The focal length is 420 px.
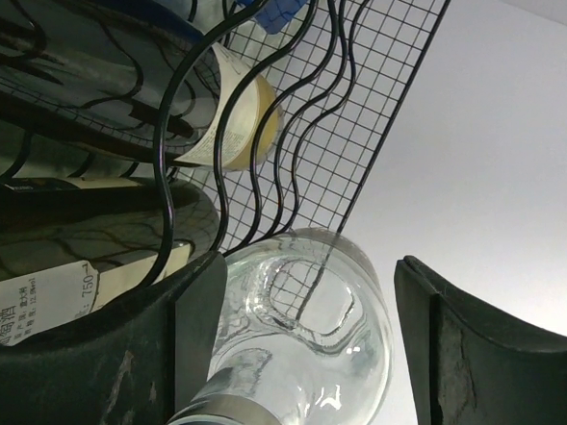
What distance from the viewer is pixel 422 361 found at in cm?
10.5

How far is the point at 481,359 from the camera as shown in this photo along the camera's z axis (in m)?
0.065

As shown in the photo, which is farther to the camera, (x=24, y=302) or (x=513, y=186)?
(x=513, y=186)

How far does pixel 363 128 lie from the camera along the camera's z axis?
0.485 m

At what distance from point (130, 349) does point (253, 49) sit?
0.894 ft

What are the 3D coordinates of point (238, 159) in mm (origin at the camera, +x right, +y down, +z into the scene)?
(-27, -33, 264)

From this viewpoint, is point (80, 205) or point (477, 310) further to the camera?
point (80, 205)

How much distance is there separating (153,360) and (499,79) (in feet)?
1.717

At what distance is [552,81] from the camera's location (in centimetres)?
47.2

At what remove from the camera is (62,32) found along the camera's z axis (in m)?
0.142

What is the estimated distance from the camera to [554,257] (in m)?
0.418

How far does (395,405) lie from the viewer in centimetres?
40.1

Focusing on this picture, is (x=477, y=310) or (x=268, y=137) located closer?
(x=477, y=310)

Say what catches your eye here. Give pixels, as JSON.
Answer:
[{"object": "black wine rack", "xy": [296, 106]}, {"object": "clear bottle", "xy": [317, 329]}]

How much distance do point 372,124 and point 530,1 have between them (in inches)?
10.23

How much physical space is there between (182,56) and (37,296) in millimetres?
111

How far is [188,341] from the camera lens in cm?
11.2

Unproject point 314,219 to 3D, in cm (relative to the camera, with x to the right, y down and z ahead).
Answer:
(3.5, 0.8, 46.2)
